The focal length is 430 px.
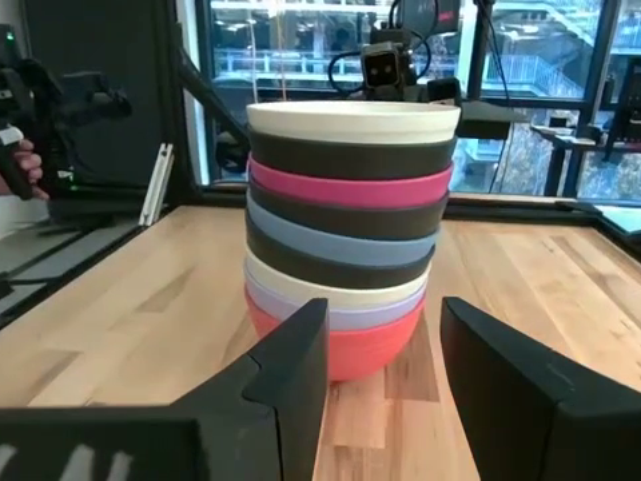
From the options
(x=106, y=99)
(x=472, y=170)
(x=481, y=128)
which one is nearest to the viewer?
(x=106, y=99)

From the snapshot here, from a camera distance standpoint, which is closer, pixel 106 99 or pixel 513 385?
pixel 513 385

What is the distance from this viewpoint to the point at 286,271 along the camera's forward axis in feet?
0.953

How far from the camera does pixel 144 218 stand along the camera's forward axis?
708mm

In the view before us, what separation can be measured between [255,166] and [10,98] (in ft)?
1.811

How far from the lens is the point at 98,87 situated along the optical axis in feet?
2.984

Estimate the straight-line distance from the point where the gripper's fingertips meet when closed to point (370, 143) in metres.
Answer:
0.160

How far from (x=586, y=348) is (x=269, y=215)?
1.097 ft

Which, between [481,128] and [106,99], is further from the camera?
[481,128]

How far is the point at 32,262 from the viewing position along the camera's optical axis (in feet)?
8.298

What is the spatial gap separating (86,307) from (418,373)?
13.59 inches

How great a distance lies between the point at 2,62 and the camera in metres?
0.673

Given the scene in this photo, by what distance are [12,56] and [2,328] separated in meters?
0.474

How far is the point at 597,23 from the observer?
3304mm

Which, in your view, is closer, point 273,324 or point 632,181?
point 273,324

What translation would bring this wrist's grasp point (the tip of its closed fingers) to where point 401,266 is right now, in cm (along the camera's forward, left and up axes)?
(18.4, -3.7, 0.1)

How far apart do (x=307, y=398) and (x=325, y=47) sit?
3.725 metres

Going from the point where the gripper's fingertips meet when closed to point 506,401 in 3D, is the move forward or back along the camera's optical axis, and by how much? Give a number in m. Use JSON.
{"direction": "back", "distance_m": 0.039}

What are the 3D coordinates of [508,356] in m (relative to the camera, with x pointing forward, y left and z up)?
(0.070, -0.031, -0.019)

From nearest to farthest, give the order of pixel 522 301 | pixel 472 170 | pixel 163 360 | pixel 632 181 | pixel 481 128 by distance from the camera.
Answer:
pixel 163 360 < pixel 522 301 < pixel 481 128 < pixel 472 170 < pixel 632 181

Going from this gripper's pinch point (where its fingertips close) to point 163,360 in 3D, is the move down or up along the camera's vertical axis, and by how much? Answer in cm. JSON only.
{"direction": "down", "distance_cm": 8.5}

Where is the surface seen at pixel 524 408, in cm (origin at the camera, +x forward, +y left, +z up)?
(6.4, -3.1, -2.5)

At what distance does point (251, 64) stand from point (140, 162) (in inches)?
115.69

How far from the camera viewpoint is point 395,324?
1.038ft

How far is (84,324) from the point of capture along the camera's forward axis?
0.440 metres

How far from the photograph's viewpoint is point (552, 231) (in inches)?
27.62

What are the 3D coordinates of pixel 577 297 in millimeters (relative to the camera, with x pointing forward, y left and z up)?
(493, -304, -67)
